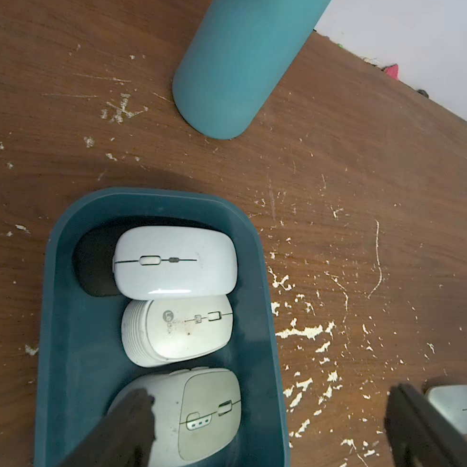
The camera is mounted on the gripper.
Prompt: Need the white mouse located at x=167, y=262's length.
Options: 0.330 meters | 0.152 meters | 0.224 meters | 0.103 meters
Response: 0.103 meters

